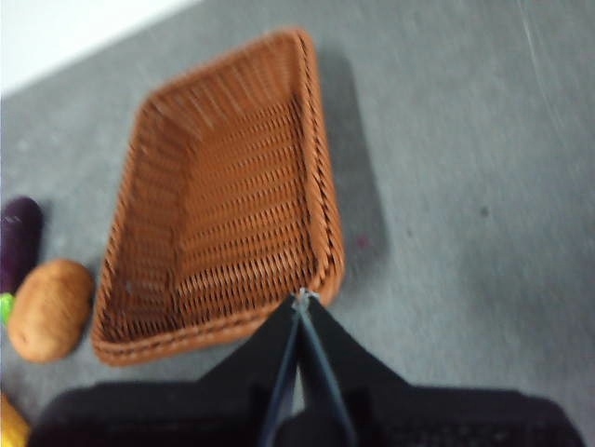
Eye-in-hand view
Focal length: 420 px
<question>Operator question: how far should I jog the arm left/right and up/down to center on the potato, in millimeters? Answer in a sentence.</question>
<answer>The gripper is lined up with the potato once it moves 213 mm to the left and 124 mm down.</answer>
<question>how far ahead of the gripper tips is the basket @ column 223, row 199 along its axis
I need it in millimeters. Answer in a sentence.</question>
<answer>Projected onto the approach axis, the distance from the fingertips to the basket comes to 259 mm.</answer>
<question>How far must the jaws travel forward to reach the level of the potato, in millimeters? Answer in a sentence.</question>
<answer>The fingertips would draw even with the potato after a forward move of 190 mm.</answer>
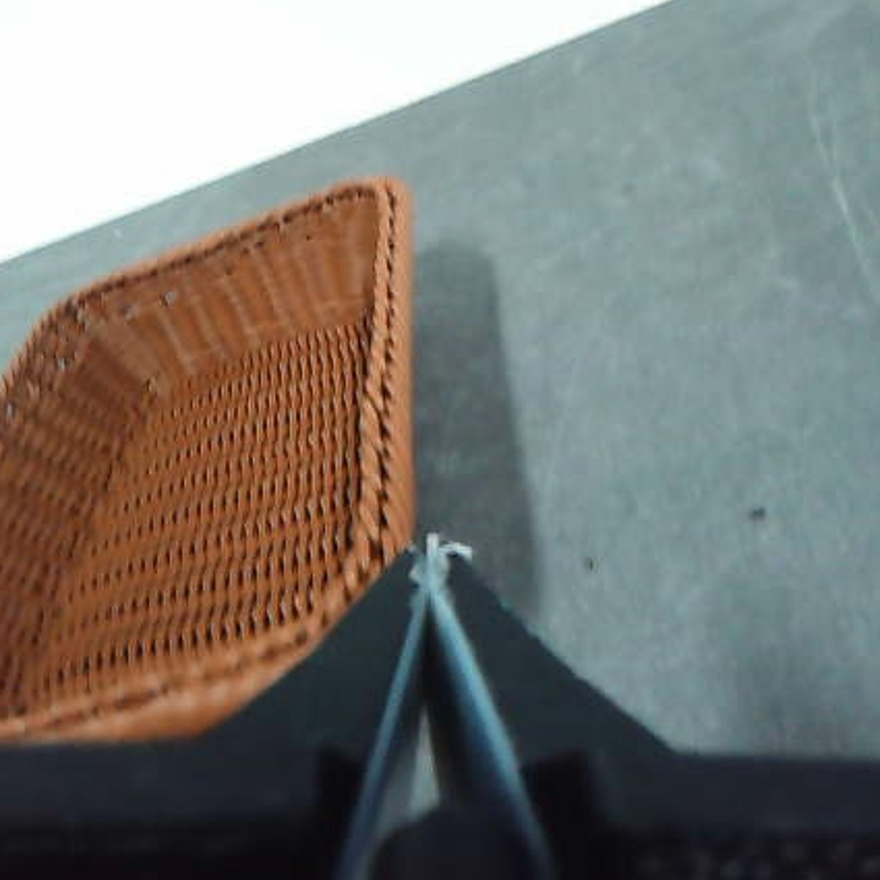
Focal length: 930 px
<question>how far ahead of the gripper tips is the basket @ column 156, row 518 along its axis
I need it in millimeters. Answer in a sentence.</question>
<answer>Projected onto the approach axis, the distance from the fingertips to the basket @ column 156, row 518 comes to 221 mm.</answer>
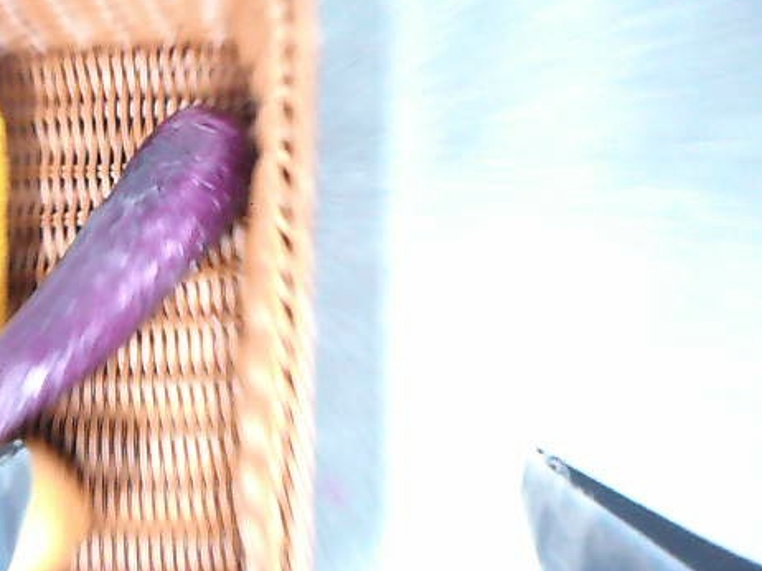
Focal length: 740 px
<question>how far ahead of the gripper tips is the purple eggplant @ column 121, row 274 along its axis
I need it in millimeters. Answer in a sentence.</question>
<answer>Projected onto the approach axis, the distance from the fingertips to the purple eggplant @ column 121, row 274 comes to 123 mm.</answer>
